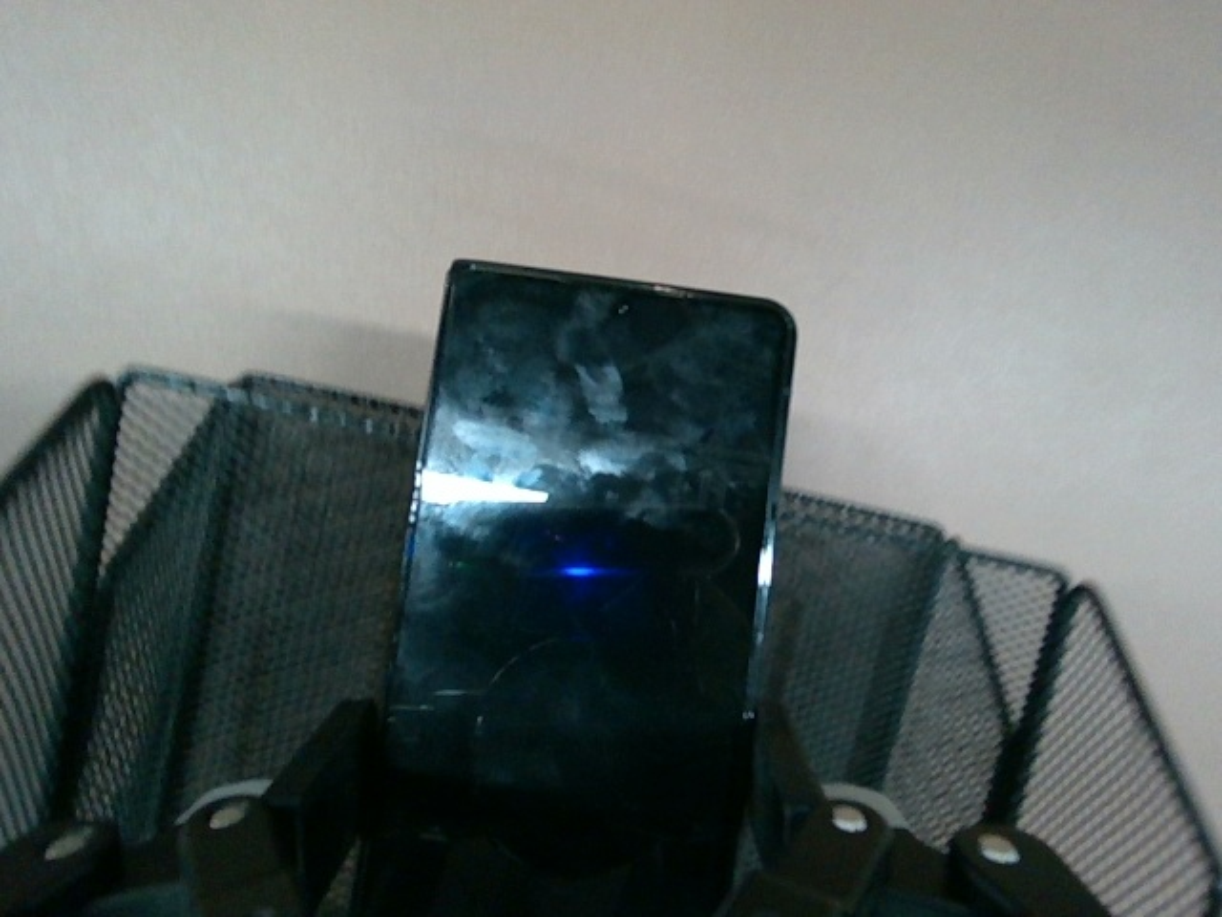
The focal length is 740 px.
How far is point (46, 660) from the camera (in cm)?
15.5
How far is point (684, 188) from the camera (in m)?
0.241
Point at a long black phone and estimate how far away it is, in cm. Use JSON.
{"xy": [587, 558], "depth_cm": 14.0}
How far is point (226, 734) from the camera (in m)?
0.234
